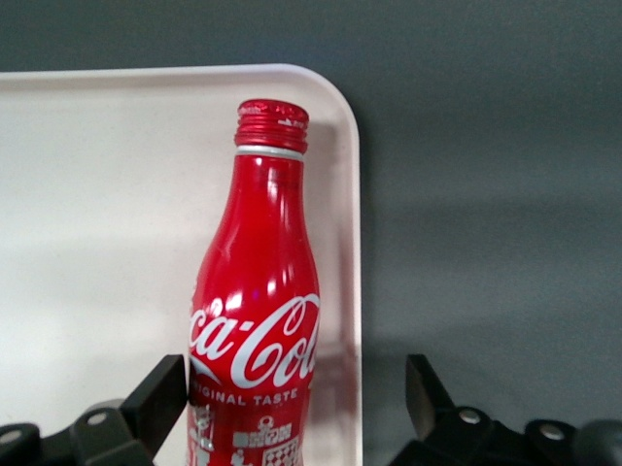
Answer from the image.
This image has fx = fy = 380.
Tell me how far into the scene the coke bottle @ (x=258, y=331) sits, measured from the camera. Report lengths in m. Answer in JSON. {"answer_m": 0.132}
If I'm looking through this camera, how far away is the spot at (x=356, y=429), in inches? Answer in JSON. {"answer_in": 7.5}
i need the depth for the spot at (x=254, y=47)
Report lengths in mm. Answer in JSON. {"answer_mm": 181}
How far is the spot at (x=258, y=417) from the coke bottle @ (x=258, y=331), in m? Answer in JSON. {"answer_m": 0.033}
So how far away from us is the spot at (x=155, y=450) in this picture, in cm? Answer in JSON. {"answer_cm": 11.4}
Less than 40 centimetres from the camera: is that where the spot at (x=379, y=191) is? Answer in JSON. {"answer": true}
